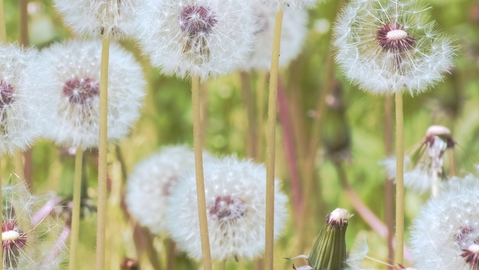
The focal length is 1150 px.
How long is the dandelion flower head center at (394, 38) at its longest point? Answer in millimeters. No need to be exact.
14mm
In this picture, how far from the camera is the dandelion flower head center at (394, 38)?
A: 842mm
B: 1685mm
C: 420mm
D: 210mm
C
